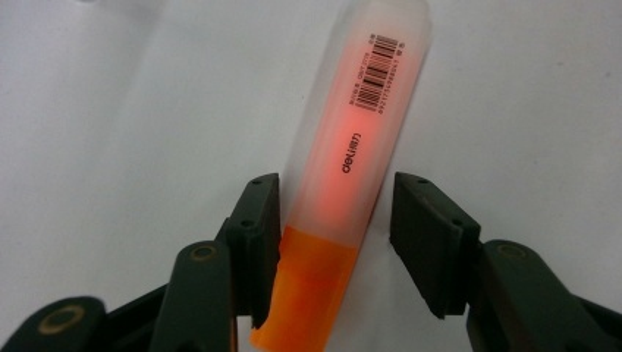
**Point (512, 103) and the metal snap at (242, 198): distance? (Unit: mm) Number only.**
metal snap not found

**At which pixel can you see the highlighter, and how far away, in mm?**
(345, 182), 99 mm

